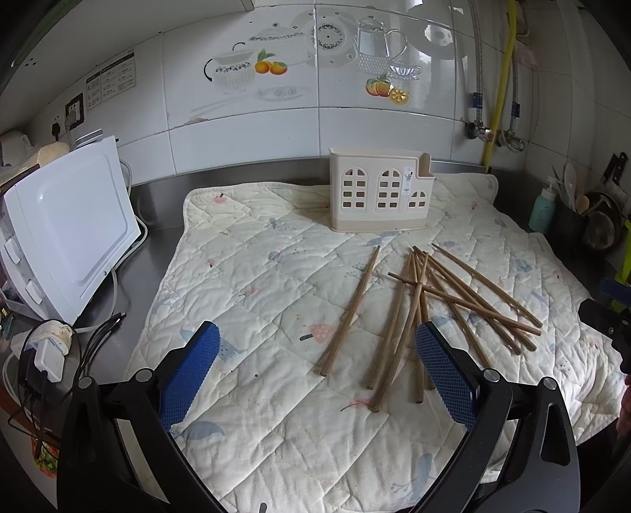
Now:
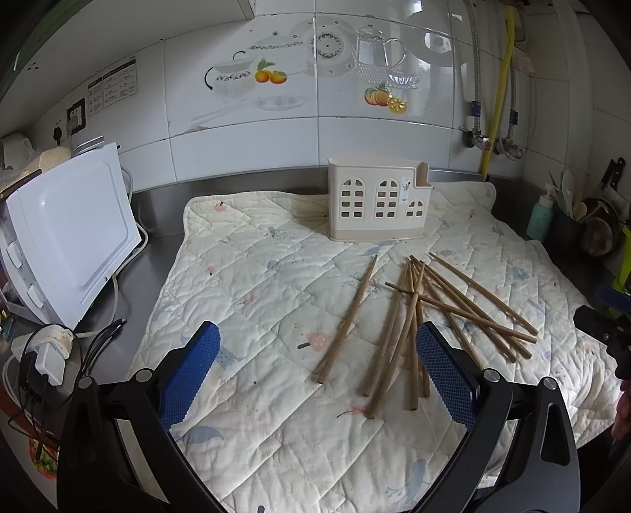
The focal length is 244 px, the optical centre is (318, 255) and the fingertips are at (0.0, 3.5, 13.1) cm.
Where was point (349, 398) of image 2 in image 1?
[353, 391]
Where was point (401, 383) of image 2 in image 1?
[406, 375]
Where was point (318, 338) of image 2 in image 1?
[320, 330]
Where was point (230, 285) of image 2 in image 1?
[231, 276]
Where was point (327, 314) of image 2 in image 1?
[330, 305]
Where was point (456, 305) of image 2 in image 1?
[460, 296]
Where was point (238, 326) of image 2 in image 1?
[238, 318]
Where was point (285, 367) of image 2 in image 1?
[287, 360]
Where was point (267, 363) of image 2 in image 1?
[268, 355]
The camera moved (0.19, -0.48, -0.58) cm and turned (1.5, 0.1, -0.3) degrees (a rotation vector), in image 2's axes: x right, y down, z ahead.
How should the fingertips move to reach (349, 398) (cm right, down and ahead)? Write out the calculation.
In image 1: (353, 391)
Lens distortion: too large to triangulate
Depth by eye ≈ 20.1 cm
Right of the camera ≈ 2.9 cm
Down from the camera ≈ 13.5 cm
From the fingertips = (right, down, depth) - fingertips = (2.9, 13.5, 20.1) - (0.0, 3.5, 13.1) = (2.9, 10.0, 7.0) cm
Is that point where the fingertips would close? no
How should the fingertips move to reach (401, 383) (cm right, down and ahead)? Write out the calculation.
In image 1: (406, 375)
Lens distortion: too large to triangulate
Depth by eye ≈ 21.1 cm
Right of the camera ≈ 8.4 cm
Down from the camera ≈ 12.9 cm
From the fingertips = (right, down, depth) - fingertips = (8.4, 12.9, 21.1) - (0.0, 3.5, 13.1) = (8.4, 9.4, 8.0) cm
Is that point where the fingertips would close? no
